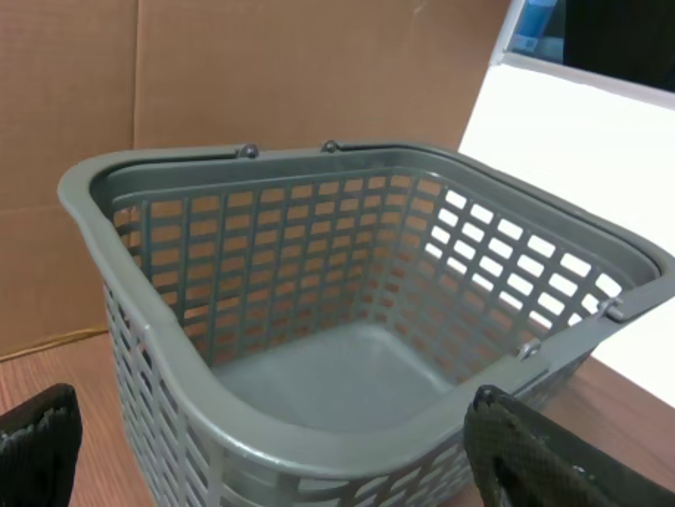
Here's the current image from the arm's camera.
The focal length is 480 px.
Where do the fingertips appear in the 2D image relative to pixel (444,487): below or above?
above

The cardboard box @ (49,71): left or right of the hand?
left

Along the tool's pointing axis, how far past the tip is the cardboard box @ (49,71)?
0.361m

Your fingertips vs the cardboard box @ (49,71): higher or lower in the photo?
lower

